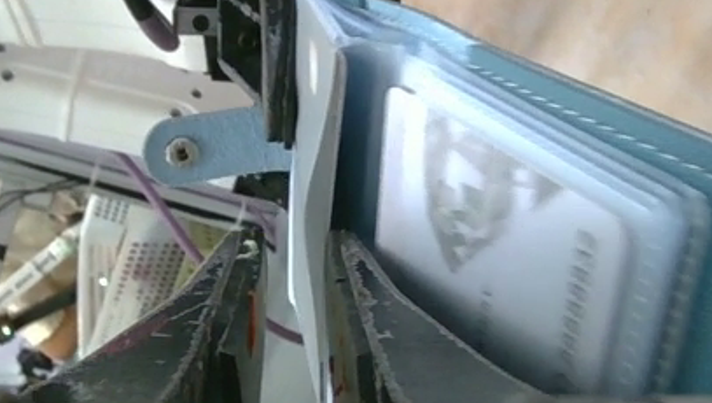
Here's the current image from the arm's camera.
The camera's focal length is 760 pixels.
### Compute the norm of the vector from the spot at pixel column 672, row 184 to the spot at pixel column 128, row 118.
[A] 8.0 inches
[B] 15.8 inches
B

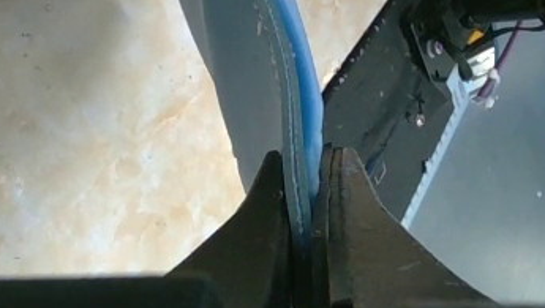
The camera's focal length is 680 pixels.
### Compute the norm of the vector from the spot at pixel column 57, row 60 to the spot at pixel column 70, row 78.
0.3 inches

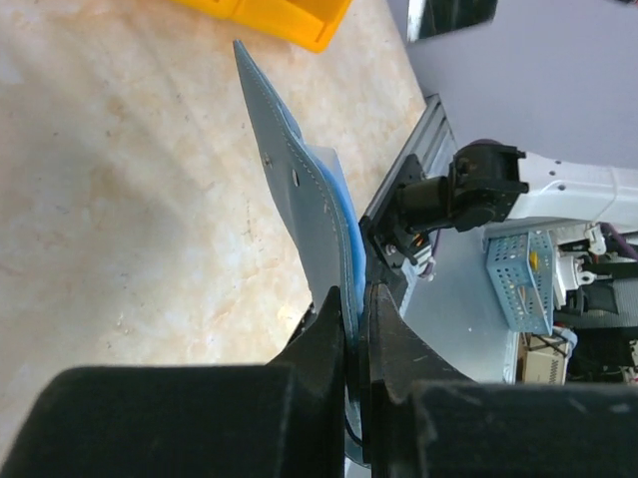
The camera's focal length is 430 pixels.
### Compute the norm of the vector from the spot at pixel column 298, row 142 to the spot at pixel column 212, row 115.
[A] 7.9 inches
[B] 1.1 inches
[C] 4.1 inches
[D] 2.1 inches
A

